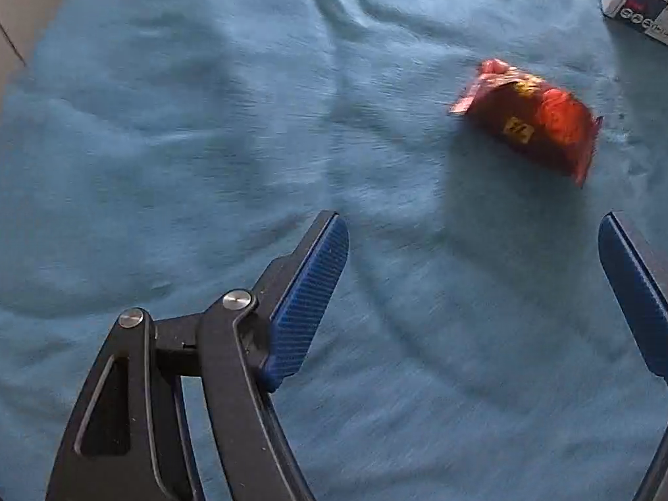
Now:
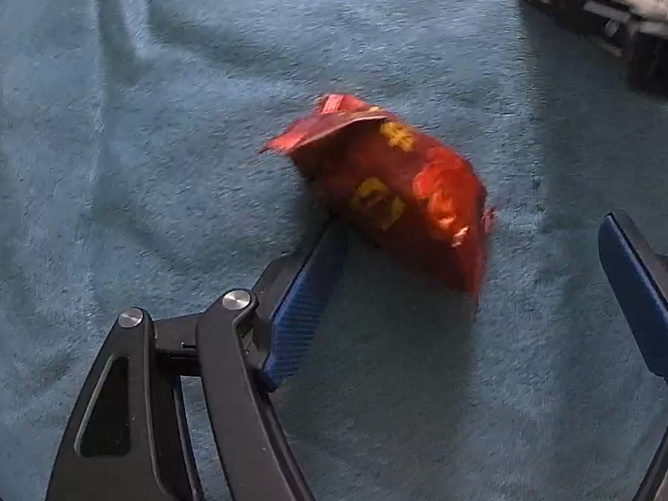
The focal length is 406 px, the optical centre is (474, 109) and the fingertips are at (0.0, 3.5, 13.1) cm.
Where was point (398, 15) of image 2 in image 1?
[526, 17]
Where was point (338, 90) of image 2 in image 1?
[498, 56]
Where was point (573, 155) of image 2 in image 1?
[642, 103]
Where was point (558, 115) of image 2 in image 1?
[632, 80]
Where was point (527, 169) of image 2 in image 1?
[615, 108]
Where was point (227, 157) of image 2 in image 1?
[437, 86]
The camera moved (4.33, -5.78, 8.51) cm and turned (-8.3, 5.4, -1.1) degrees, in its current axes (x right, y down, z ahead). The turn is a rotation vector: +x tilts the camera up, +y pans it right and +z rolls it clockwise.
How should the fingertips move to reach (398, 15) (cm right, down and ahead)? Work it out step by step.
Match in image 1: (526, 17)
Lens distortion: small
With the camera's turn undone = (526, 17) rotated by (8.3, -5.4, 1.1) degrees = (491, -46)
Shift in x = 491 - 398 = 93 px
Pixels from centre = 491 - 474 = 17 px
Depth = (focal length * move right - pixels from centre * move ahead) / shift = (406 * 4.33 - 17 * 8.51) / 93 = (1757.98 - 144.67) / 93 = 1613.31 / 93 = 17.3 cm
Right of the camera: about -3.4 cm
Down from the camera: about -4.2 cm
From the fingertips = (right, down, depth) - fingertips = (-3.4, -4.2, 17.3) - (0.0, 3.5, 13.1) = (-3.4, -7.7, 4.2) cm
Would the fingertips close on that exact spot? no
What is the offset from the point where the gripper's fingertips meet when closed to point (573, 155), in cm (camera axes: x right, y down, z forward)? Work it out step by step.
Match in image 1: (642, 103)
Lens distortion: small
With the camera's turn undone = (642, 103) rotated by (8.3, -5.4, 1.1) degrees = (601, 48)
Shift in y = 48 - 155 = -107 px
Pixels from centre = 48 - 109 = -61 px
Depth = (focal length * move down - pixels from centre * move ahead) / shift = (406 * (-5.78) - (-61) * 8.51) / (-107) = (-2346.68 - (-519.11)) / (-107) = -1827.57 / (-107) = 17.1 cm
Right of the camera = (x - centre x) * depth / focal length = (573 - 474) * 17.1 / 406 = 4.2 cm
Down from the camera = (y - centre y) * depth / focal length = (155 - 109) * 17.1 / 406 = 1.9 cm
From the fingertips = (right, down, depth) - fingertips = (4.2, 1.9, 17.1) - (0.0, 3.5, 13.1) = (4.2, -1.6, 4.0) cm
Would the fingertips close on that exact spot? no
